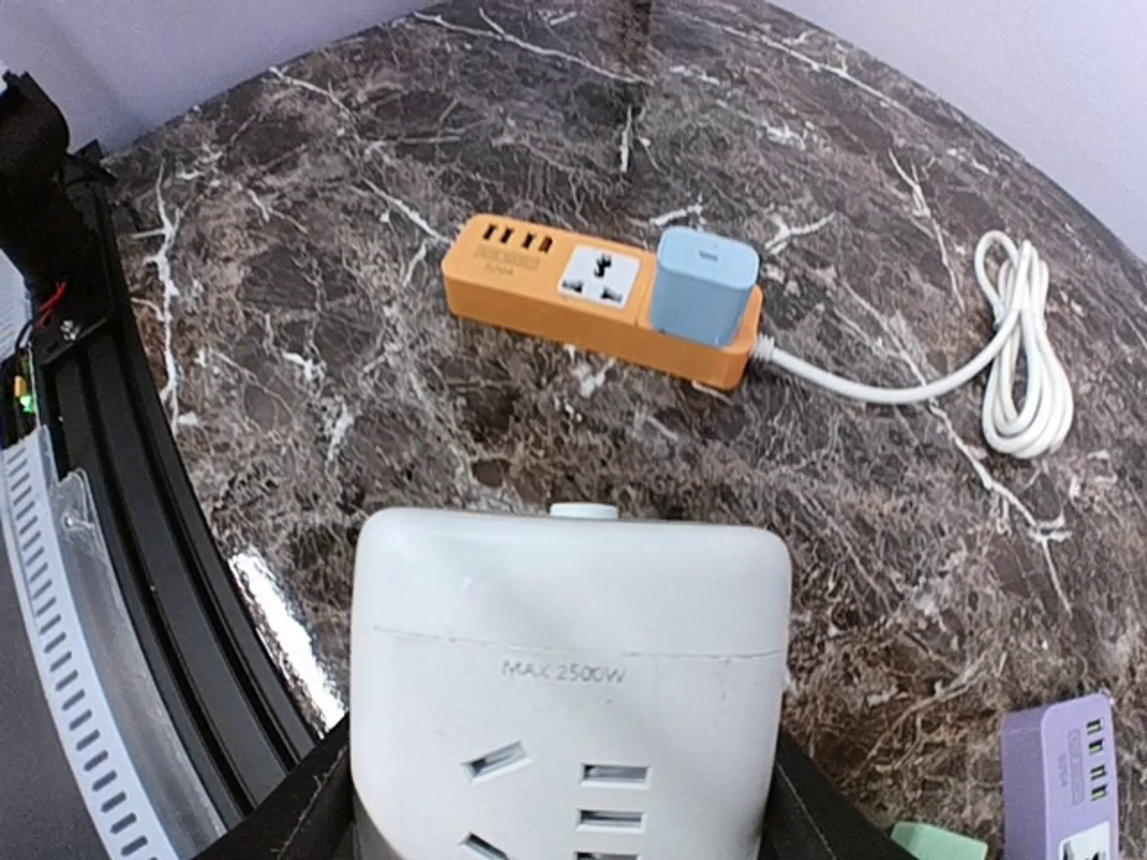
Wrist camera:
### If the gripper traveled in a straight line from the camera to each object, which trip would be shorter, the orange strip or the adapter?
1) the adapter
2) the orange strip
1

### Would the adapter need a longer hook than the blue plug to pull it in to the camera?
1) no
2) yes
1

